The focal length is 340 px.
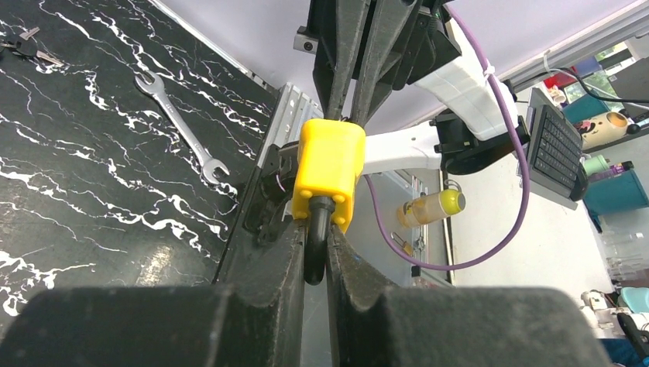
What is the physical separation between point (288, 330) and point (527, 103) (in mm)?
726

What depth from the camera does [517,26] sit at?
616 millimetres

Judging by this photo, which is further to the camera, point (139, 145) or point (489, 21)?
point (489, 21)

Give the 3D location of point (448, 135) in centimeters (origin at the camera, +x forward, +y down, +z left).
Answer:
(48.4, -6.9, -17.8)

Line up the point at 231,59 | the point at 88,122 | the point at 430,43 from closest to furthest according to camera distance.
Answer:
the point at 430,43
the point at 88,122
the point at 231,59

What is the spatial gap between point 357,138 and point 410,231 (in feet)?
2.789

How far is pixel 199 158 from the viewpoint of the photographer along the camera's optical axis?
566 mm

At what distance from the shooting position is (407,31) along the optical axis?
190 millimetres

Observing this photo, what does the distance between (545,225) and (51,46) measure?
8.508ft

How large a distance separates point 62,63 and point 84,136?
0.116m

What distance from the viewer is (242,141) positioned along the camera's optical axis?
0.649m

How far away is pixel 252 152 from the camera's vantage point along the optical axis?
65.7 centimetres

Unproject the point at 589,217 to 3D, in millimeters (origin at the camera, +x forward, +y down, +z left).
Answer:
(2209, 228, -1755)

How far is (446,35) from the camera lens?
0.966 feet

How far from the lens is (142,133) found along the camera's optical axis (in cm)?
51.7

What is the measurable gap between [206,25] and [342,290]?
0.752 metres

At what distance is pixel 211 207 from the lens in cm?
55.5

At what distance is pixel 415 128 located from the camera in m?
0.510

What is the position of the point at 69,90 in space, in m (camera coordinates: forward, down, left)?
(0.466, -0.132, 0.362)

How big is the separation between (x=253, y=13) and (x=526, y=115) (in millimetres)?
568

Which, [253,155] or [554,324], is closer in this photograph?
[554,324]

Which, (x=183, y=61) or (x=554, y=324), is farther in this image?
(x=183, y=61)

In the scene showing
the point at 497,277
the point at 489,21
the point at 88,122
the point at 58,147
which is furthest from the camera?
the point at 497,277
